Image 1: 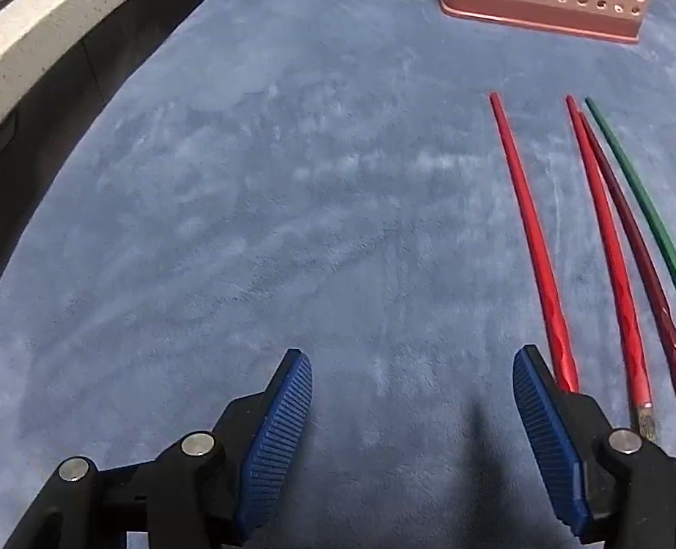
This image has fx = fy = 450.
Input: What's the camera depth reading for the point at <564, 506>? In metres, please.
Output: 0.070 m.
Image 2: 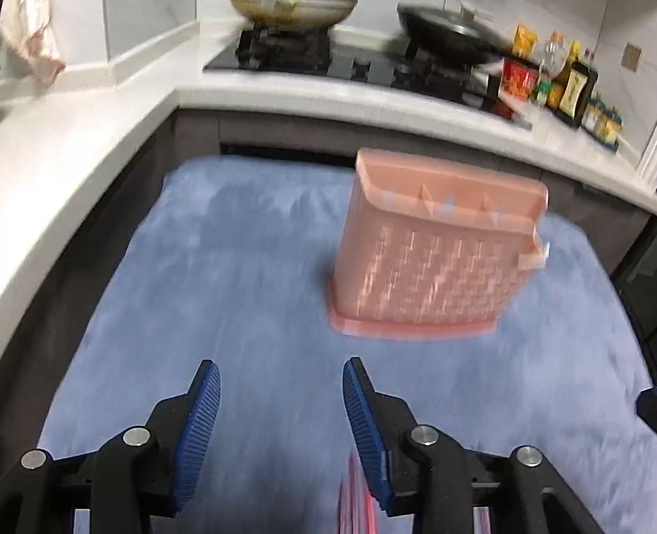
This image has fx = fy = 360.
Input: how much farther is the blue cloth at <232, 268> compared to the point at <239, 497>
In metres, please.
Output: 0.145 m.
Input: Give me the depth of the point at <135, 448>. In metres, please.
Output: 0.065 m.
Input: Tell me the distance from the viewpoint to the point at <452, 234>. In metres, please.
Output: 0.246 m.
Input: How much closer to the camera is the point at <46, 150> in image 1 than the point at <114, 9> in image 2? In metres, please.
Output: 0.169 m.
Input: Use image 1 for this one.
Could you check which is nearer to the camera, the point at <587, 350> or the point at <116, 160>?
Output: The point at <587, 350>.
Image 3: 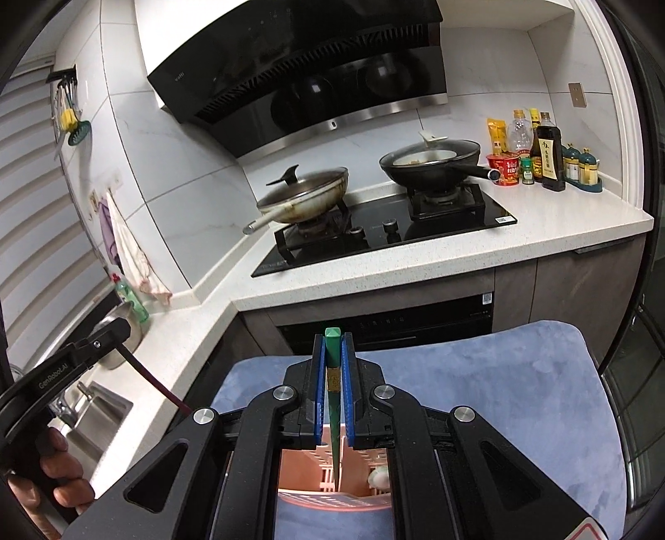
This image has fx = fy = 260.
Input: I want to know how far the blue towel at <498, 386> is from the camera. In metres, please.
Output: 0.289 m.
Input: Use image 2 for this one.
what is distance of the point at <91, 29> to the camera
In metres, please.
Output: 0.460 m.
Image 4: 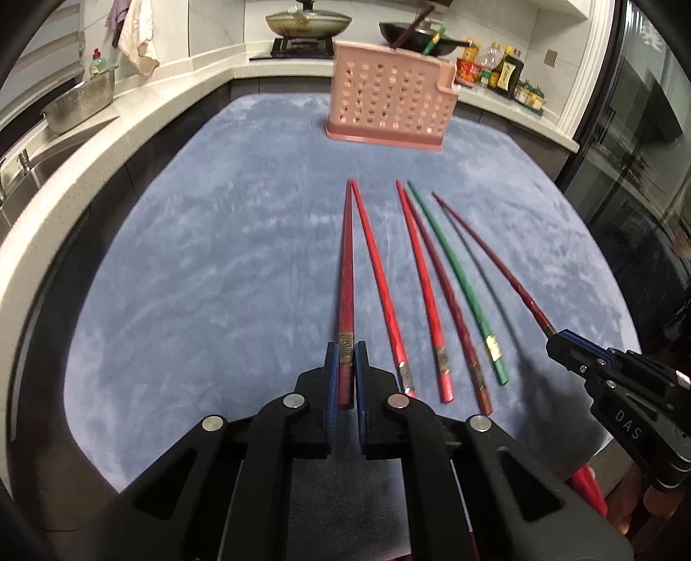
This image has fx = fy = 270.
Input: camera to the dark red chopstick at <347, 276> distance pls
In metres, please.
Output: 0.199 m.
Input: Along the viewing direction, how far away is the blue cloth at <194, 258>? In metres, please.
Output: 0.200 m.
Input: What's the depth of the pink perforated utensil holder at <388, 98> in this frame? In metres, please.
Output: 0.298 m.
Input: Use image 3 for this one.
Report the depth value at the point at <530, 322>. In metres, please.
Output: 0.557 m.
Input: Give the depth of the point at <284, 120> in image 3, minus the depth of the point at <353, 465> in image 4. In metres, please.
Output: 0.687 m.
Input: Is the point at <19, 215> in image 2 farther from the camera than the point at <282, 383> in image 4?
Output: Yep.
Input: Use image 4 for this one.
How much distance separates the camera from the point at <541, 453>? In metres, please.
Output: 0.129 m.
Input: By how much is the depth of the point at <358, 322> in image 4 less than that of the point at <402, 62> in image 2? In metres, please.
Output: 0.732 m.
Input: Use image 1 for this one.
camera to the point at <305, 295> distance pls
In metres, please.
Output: 0.185 m.
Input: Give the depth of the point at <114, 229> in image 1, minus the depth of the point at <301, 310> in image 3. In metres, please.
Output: -0.453 m.
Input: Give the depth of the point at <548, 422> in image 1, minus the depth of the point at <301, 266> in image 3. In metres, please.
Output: -0.613 m.
